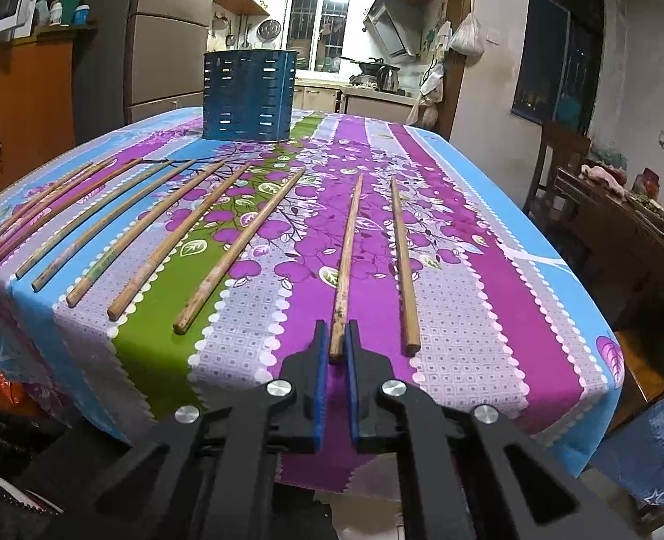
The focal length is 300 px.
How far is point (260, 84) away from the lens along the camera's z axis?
34.4cm

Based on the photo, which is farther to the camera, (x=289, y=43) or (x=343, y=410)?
(x=289, y=43)

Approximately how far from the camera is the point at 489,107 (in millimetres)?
1290

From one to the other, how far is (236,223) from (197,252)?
0.142 ft

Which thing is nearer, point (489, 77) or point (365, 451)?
point (365, 451)

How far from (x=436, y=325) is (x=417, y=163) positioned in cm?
32.4

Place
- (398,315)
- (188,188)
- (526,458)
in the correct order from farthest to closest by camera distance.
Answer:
(188,188) > (398,315) > (526,458)

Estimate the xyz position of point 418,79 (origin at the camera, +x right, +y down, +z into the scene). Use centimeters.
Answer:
(65.9, -145.3, 185.7)

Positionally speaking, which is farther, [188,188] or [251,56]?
[251,56]

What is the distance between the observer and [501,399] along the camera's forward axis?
11.2 centimetres

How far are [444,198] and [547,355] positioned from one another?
21.1cm

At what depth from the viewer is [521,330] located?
5.88 inches

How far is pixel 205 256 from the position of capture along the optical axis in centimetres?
17.2

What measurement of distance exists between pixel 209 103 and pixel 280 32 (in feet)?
11.20

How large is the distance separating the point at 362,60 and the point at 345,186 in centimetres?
354.9

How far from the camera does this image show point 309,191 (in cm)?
26.7

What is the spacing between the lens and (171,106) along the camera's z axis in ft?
3.13

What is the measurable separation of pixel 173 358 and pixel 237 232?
0.11 metres

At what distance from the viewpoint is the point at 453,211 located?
0.27 metres

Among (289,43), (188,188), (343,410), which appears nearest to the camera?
(343,410)

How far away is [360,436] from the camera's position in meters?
0.06

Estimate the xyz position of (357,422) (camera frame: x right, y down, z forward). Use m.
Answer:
(0.006, 0.039, 0.068)

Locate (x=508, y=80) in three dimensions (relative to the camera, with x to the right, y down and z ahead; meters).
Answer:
(0.987, -1.056, 1.186)
